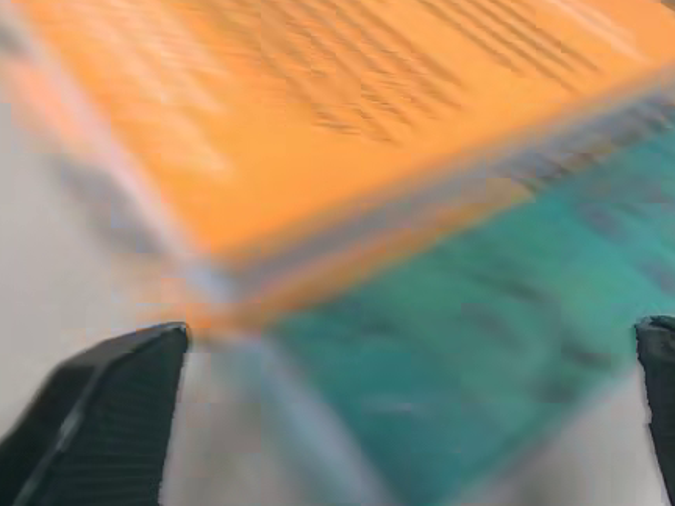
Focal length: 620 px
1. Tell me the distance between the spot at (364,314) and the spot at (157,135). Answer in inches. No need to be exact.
2 in
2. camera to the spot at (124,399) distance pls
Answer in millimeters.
76 mm
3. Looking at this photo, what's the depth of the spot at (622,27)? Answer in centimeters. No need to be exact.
18 cm
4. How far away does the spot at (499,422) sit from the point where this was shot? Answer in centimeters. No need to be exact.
12 cm
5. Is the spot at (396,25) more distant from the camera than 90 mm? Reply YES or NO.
YES
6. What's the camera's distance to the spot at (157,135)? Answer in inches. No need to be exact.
5 in
